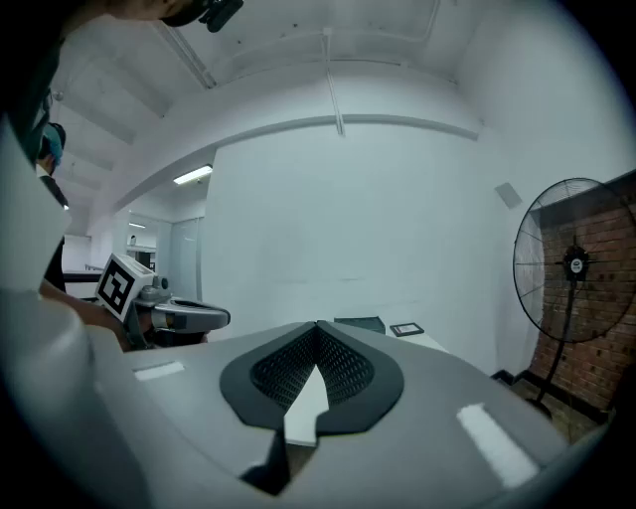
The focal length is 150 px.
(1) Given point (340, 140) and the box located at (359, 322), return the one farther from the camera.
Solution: point (340, 140)
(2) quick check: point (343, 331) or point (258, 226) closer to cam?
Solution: point (343, 331)
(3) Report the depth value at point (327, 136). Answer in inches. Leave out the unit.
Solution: 34.3
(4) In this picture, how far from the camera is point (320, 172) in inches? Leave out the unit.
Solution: 33.7
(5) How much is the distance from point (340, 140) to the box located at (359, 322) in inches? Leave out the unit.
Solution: 43.9
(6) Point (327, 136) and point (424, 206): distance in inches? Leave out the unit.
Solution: 30.4
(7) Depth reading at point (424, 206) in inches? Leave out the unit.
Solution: 29.9
